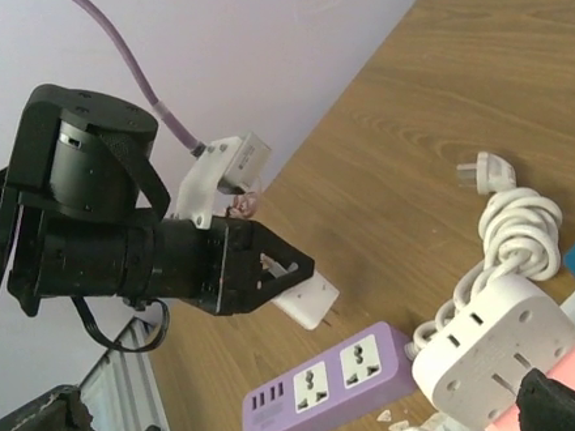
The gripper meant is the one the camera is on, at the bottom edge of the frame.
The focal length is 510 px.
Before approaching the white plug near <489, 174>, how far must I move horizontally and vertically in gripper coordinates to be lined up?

right by 144 mm / down by 61 mm

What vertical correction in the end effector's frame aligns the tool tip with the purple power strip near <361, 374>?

down by 187 mm

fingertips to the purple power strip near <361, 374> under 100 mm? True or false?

false

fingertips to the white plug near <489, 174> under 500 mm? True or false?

true

